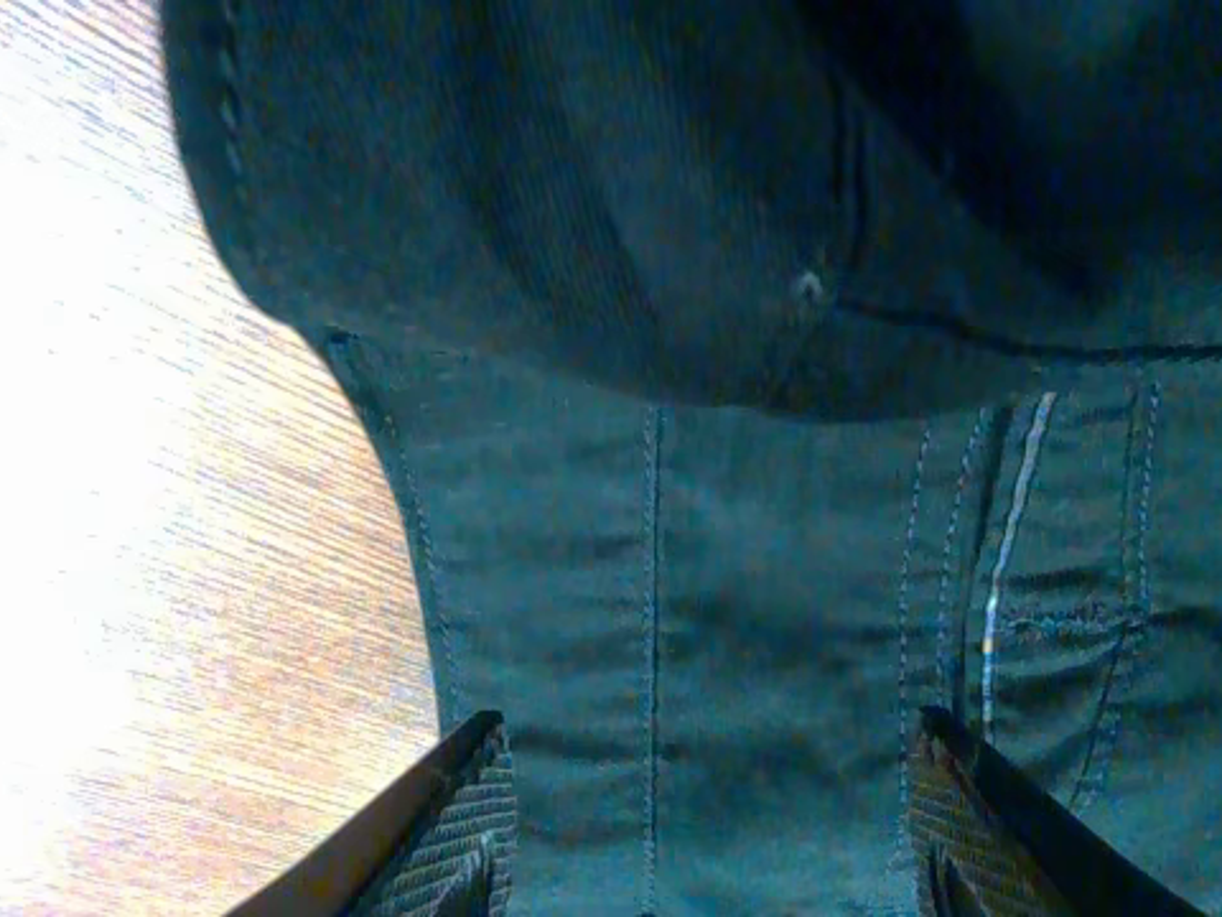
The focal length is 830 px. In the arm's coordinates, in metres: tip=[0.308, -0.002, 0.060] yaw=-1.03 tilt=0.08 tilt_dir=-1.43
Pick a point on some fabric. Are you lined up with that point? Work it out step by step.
Fabric: pixel (922, 342)
Spot straight below the gripper: (688, 474)
Error right in the image ≈ 0.040 m
Error up in the image ≈ 0.025 m
Image right, in the arm's axes = (cos(yaw), sin(yaw)) = (cos(-1.03), sin(-1.03)) = (0.515, -0.857)
Image up, in the arm's axes = (-sin(yaw), cos(yaw)) = (0.857, 0.515)
Move = error right × image right + error up × image up = 0.040 × (0.515, -0.857) + 0.025 × (0.857, 0.515) = (0.042, -0.021) m
Goal = tip + move = (0.308, -0.002) + (0.042, -0.021) = (0.350, -0.023) m
Distance to move = √(0.042² + (-0.021)²) = 0.047 m
Lined up (within 0.02 m)? 0.047 ≥ 0.02, so no
